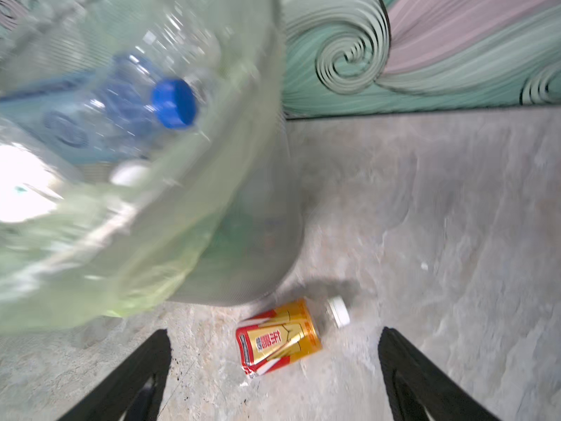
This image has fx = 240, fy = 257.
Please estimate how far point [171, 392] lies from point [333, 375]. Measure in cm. 21 cm.
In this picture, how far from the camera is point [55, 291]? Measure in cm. 8 cm.
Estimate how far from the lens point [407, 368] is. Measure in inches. 3 in.
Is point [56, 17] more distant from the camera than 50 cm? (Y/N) N.
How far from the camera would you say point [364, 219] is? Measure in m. 0.36 m.
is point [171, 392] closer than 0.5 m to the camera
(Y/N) Y.
